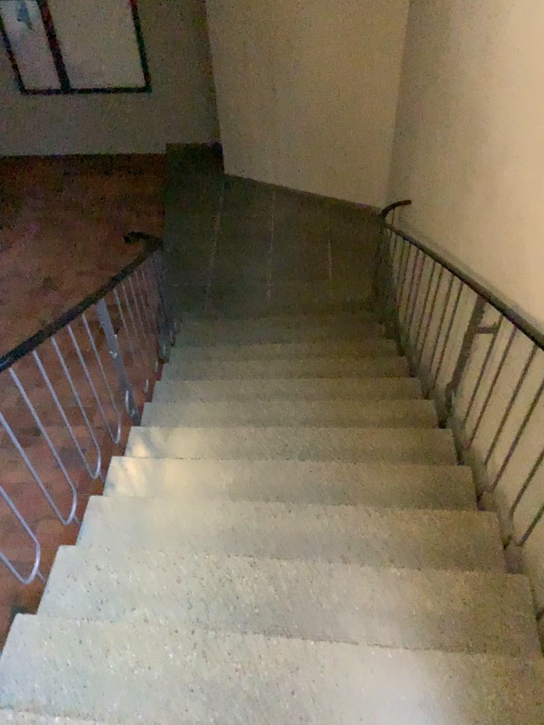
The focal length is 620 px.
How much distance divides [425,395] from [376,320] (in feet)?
4.59

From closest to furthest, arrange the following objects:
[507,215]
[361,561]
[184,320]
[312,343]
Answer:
[361,561], [507,215], [312,343], [184,320]

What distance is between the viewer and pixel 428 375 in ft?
11.6

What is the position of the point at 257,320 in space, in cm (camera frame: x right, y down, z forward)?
(-12, -34, 494)

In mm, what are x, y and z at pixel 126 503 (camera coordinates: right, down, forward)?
(-610, 591, 2600)

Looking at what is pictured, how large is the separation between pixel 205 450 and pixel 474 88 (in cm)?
222

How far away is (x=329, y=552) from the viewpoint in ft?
7.35

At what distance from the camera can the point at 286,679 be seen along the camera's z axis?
1726 millimetres

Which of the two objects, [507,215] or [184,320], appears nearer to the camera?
[507,215]

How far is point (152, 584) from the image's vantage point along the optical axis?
209 cm

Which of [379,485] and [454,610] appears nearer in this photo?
[454,610]

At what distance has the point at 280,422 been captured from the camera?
332cm

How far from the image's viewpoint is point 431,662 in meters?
1.75

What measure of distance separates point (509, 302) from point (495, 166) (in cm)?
66

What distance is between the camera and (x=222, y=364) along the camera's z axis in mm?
4168

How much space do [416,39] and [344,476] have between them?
11.3ft

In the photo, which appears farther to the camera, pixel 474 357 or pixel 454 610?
pixel 474 357

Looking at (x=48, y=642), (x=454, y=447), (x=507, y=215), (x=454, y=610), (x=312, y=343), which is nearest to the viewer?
(x=48, y=642)

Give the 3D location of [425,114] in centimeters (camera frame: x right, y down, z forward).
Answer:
(105, -169, 418)

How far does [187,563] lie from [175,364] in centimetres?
214

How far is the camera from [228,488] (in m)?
2.68

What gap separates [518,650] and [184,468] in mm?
1587

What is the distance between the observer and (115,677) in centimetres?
174
